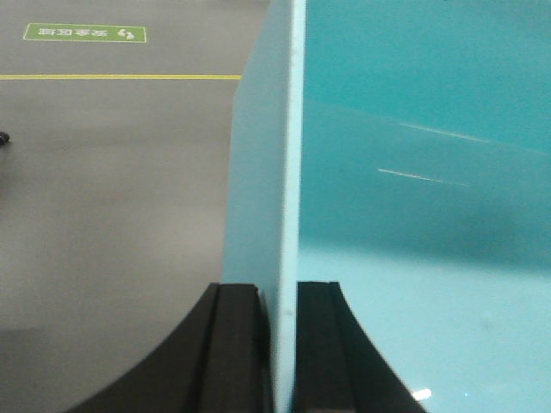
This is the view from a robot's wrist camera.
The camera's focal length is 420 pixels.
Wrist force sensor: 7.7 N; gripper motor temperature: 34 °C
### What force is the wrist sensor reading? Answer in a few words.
7.7 N

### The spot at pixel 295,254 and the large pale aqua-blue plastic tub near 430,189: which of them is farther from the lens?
the large pale aqua-blue plastic tub near 430,189

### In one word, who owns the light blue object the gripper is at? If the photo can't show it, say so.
Unknown

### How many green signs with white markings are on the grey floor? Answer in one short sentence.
There is one green sign on the floor.

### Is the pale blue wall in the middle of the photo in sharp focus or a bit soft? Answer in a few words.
A bit soft.

